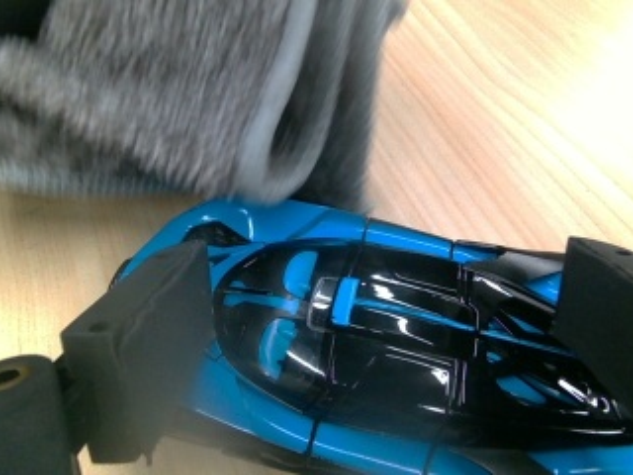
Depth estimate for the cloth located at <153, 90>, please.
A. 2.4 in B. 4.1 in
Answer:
B
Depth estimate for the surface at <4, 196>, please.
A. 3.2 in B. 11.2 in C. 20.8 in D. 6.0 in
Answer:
D
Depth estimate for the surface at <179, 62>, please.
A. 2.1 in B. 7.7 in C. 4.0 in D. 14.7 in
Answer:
C
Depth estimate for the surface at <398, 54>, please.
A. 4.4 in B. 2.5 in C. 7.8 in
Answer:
C
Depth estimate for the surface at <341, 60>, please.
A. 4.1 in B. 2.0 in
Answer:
A
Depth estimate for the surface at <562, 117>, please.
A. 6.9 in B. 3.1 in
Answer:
A
